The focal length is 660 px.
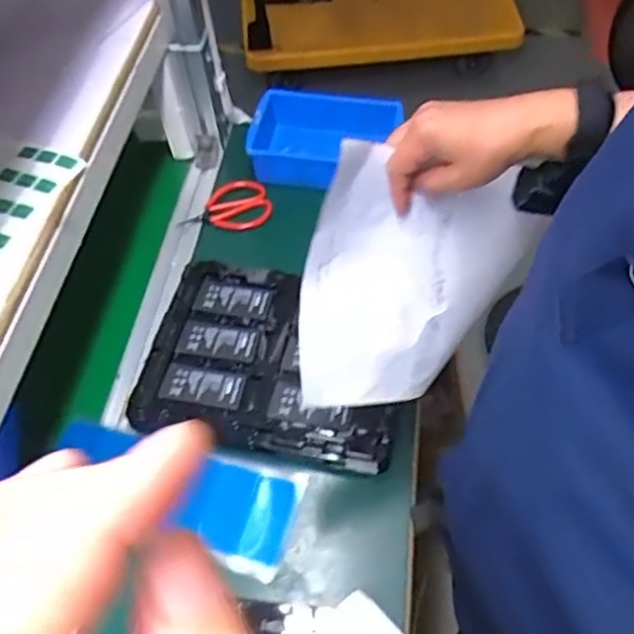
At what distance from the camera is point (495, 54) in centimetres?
216.5

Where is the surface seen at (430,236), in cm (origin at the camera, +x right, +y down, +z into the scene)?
(9.9, -7.1, 57.9)

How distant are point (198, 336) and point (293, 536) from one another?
247mm

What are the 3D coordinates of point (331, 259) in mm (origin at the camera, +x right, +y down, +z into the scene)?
(12, -47, 540)

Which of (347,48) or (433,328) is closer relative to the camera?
(433,328)

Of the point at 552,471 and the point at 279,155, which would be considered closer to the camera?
the point at 552,471

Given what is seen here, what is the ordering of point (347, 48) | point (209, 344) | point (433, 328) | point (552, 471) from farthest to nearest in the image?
point (347, 48), point (209, 344), point (433, 328), point (552, 471)

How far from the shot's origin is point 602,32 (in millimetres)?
2290

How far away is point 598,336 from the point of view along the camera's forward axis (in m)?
0.281

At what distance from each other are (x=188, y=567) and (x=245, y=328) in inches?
25.45

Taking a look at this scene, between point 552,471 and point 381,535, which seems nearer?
point 552,471

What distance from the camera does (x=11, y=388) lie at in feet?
1.814

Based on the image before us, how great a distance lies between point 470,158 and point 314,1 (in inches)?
76.22

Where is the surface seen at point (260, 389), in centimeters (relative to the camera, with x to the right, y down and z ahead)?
(-6.0, 7.7, 71.4)

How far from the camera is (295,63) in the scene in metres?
2.069

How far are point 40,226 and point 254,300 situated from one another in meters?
0.263

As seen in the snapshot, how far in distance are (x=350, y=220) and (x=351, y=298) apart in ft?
0.214

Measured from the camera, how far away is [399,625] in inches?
23.84

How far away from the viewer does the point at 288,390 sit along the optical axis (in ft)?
2.322

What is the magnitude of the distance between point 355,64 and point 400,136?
1684mm

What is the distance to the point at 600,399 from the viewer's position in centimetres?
27.1

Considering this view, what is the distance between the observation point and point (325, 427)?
2.261 ft

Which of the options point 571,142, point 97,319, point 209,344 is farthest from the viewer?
point 97,319
